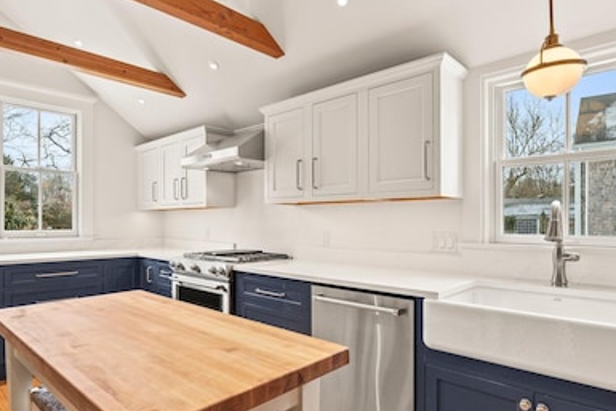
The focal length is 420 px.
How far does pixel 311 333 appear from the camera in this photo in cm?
251

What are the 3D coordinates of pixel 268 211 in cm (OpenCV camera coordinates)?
(-38, 6, 383)

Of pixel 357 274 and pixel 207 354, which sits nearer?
pixel 207 354

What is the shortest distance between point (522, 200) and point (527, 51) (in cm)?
81

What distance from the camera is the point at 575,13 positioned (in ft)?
7.21

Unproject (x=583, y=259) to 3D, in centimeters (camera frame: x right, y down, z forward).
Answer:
(137, 28, 227)

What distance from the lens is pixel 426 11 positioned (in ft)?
7.98

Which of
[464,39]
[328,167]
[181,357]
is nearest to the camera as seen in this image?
[181,357]

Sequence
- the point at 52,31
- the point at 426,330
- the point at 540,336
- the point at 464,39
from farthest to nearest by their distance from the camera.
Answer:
the point at 52,31
the point at 464,39
the point at 426,330
the point at 540,336

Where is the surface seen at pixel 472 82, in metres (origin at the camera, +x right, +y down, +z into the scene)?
(0.96, -0.72, 2.65)

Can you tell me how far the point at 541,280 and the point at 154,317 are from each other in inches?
78.4

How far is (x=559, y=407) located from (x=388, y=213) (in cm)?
157

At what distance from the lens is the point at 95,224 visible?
4.43 meters

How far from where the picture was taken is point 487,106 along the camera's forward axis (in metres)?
2.66

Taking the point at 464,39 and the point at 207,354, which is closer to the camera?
the point at 207,354

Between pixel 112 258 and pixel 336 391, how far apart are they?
255 centimetres

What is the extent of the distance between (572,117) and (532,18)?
576mm

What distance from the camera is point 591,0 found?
6.97ft

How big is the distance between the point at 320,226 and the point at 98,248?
2599 mm

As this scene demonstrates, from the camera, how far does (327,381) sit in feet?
7.91

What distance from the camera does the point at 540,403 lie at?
1.71 m

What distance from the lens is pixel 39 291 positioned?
10.9 feet

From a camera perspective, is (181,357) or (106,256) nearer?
(181,357)
